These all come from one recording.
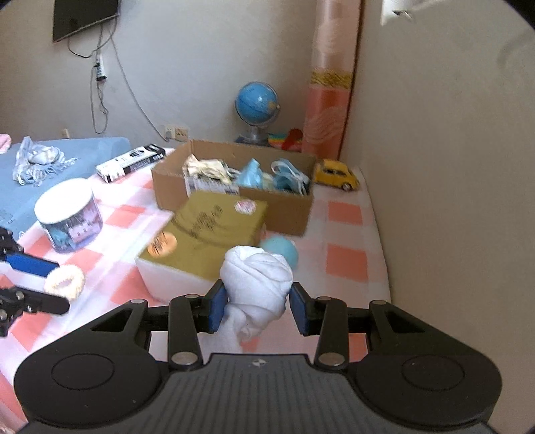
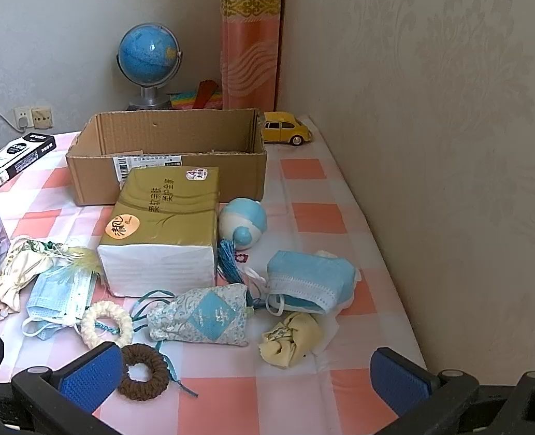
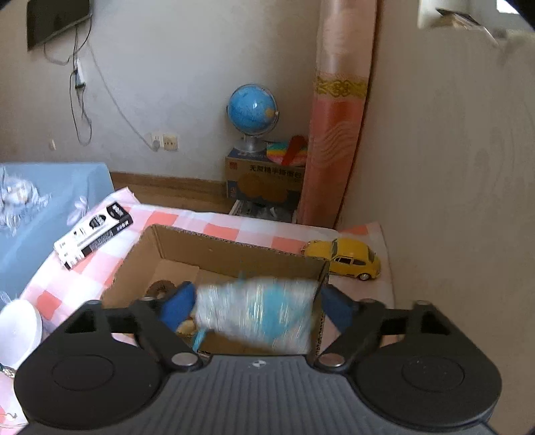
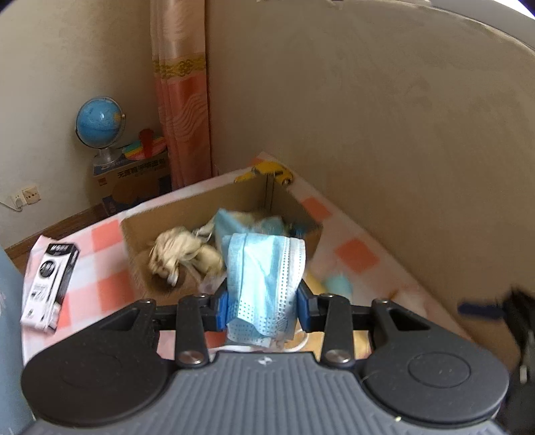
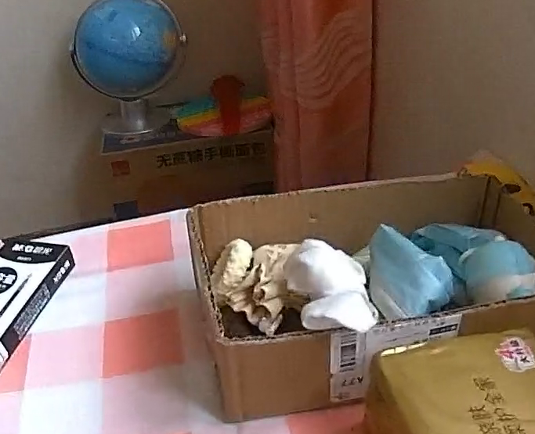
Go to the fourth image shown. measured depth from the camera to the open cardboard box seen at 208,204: 34.9 cm
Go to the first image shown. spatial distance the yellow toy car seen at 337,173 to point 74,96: 194.8 cm
